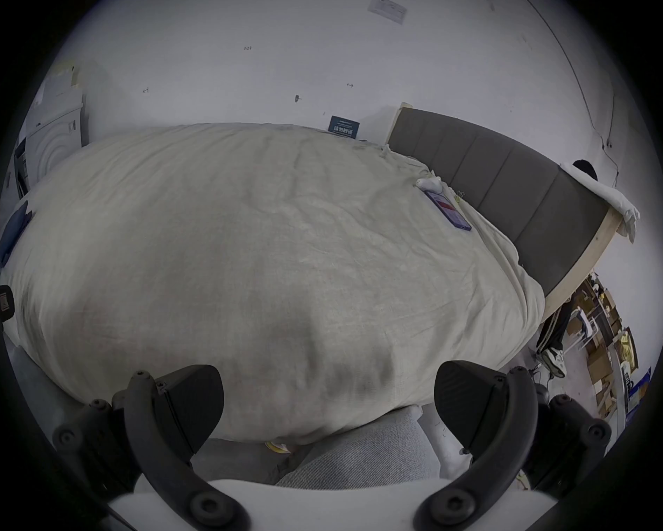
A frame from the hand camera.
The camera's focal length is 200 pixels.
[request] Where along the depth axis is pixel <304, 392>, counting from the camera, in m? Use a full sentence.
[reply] In camera coordinates, pixel <304, 392> has a depth of 0.126 meters.
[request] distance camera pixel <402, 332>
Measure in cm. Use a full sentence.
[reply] From the viewpoint of this photo, pixel <402, 332> is 18.3 centimeters away.
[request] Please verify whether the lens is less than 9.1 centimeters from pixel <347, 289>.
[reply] Nope.
